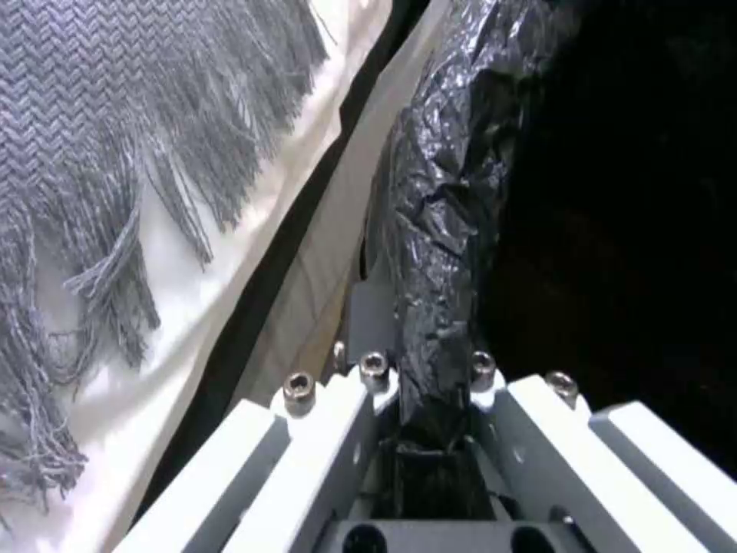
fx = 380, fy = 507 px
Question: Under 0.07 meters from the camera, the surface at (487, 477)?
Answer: no

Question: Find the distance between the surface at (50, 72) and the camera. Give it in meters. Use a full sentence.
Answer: The distance from the camera to the surface at (50, 72) is 0.195 meters.

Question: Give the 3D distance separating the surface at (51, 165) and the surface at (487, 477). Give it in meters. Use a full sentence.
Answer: The surface at (487, 477) lies at a distance from the surface at (51, 165) of about 0.238 meters.

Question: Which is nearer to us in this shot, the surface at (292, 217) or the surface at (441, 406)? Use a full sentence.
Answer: The nearer to the camera, of the surface at (292, 217) and the surface at (441, 406), is the surface at (441, 406).

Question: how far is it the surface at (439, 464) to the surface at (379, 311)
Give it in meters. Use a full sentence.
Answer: The distance from the surface at (439, 464) to the surface at (379, 311) is 0.036 meters.

